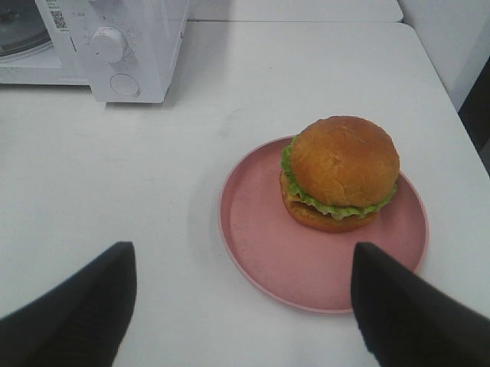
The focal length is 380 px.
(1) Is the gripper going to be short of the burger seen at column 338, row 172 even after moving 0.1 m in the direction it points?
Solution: yep
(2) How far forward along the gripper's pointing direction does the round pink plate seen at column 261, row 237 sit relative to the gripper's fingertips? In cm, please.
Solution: approx. 24.1 cm
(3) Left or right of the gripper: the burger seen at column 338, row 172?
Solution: right
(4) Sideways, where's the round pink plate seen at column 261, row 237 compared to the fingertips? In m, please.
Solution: right by 0.022 m
